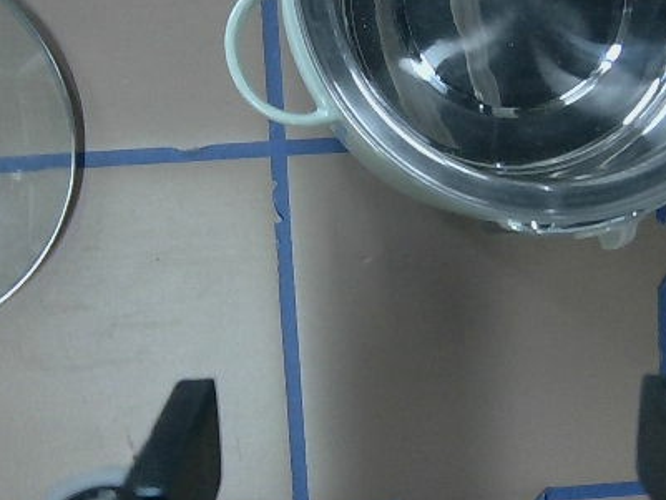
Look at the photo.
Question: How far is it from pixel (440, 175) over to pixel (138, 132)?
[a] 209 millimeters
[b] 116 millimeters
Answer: a

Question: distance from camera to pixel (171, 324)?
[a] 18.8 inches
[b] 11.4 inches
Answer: a

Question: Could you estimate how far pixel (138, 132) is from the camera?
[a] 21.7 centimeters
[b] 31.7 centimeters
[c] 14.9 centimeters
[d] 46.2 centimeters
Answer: d

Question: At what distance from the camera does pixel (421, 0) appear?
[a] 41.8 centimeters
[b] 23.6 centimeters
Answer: a

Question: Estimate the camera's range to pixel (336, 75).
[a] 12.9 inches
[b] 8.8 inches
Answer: a

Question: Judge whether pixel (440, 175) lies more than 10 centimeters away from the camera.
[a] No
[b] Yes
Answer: b

